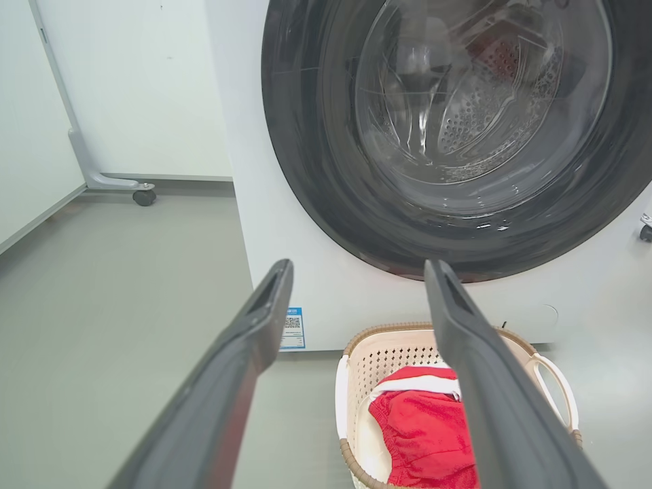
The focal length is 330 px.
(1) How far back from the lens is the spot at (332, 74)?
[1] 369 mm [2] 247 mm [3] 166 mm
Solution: 1
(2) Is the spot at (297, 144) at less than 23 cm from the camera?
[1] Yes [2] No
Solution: 2
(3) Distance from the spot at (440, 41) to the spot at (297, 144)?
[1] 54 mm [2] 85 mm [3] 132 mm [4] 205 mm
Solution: 4
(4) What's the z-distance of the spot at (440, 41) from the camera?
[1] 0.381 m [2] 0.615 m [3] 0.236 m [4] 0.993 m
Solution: 1
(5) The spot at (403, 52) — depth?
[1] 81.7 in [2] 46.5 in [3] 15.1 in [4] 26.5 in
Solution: 3
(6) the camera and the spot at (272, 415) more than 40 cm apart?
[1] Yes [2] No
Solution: 1
